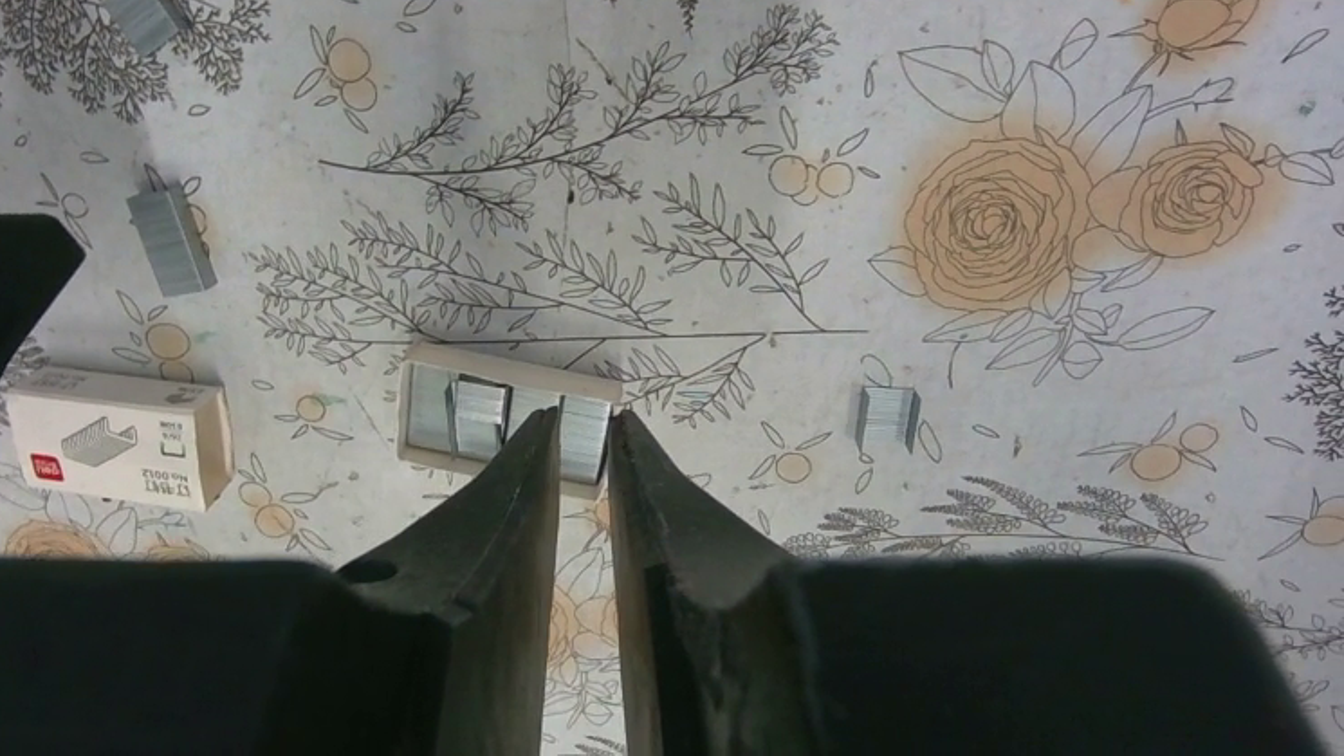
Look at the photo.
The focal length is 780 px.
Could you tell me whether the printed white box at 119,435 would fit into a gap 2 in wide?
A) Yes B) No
A
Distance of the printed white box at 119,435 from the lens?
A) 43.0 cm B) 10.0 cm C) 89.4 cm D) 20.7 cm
D
